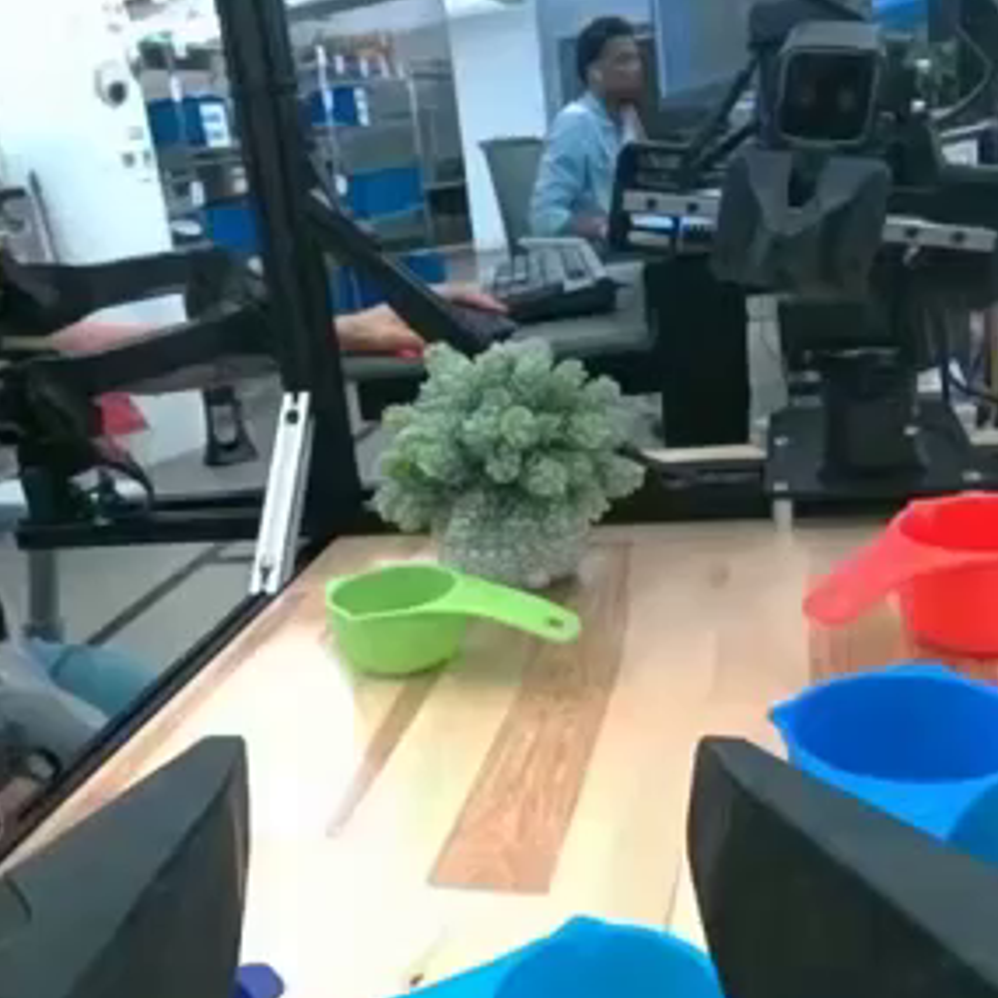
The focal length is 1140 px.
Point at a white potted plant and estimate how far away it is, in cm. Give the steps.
Location: (513, 467)
Edge pixels: (441, 556), (571, 361)
Size in the image = √((571 - 441)² + (556 - 361)²) = 234 px
Real size ≈ 13.2 cm
Distance from the camera = focal length × real size / size in the image = 1140 × 13.2 / 234 = 64.3 cm
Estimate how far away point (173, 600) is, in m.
0.858
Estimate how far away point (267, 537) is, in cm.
78.7
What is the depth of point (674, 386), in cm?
130.1
